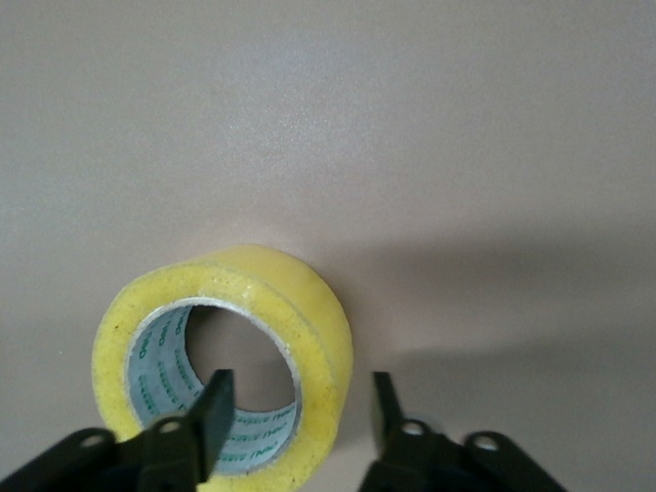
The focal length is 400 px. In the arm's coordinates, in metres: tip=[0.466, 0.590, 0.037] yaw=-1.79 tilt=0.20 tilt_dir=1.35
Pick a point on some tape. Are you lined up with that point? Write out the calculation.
Tape: at (255, 277)
Going straight down, the gripper lands at: (304, 392)
Offset right in the picture ≈ -0.016 m
Offset up in the picture ≈ 0.049 m
Picture right, in the arm's axes = (cos(yaw), sin(yaw)) = (cos(-1.79), sin(-1.79)) = (-0.217, -0.976)
Picture up, in the arm's axes = (-sin(yaw), cos(yaw)) = (0.976, -0.217)
Move = offset right * picture right + offset up * picture up = -0.016 * (-0.217, -0.976) + 0.049 * (0.976, -0.217) = (0.051, 0.005) m
New position = tip + move = (0.466, 0.590) + (0.051, 0.005) = (0.517, 0.595) m
Length of the move = sqrt(0.051^2 + 0.005^2) = 0.051 m
Lined up (within 0.02 m)? 0.051 >= 0.02, so no
